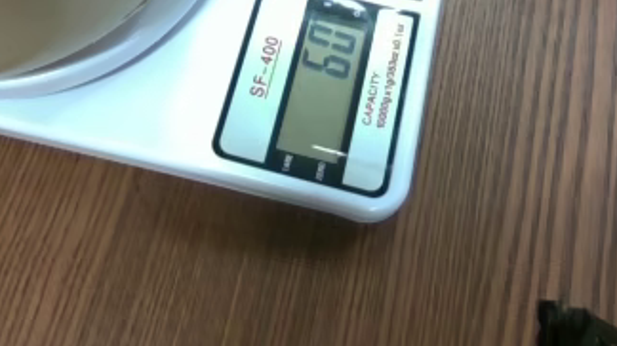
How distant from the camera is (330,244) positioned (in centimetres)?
20.6

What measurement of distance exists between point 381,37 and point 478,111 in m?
0.04

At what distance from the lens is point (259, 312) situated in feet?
0.65

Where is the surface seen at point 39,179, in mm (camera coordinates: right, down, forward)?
(-95, 2, 212)

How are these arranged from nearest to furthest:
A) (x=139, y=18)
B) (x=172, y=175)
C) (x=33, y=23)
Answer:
1. (x=33, y=23)
2. (x=139, y=18)
3. (x=172, y=175)

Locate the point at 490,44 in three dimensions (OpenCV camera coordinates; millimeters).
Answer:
(66, -47, 228)

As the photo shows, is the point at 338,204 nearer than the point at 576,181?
Yes

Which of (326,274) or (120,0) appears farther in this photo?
(326,274)

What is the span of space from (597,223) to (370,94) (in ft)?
0.28

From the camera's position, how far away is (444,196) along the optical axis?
0.692 ft

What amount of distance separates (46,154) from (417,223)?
5.15 inches

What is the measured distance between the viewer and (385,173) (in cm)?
19.5

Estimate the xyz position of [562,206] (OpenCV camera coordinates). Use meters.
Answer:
(0.083, 0.010, 0.210)

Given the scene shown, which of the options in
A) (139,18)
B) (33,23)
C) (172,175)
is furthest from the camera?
(172,175)

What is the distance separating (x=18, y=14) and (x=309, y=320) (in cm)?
12.4

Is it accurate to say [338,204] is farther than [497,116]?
No

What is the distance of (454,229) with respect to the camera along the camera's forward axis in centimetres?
20.8

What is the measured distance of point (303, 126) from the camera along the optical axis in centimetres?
19.6

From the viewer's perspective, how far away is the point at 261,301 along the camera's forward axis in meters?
0.20

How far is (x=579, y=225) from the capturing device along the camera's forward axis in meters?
0.21

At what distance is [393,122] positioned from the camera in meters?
0.20

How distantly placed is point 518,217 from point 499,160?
0.065 feet

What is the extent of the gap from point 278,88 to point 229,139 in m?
0.02
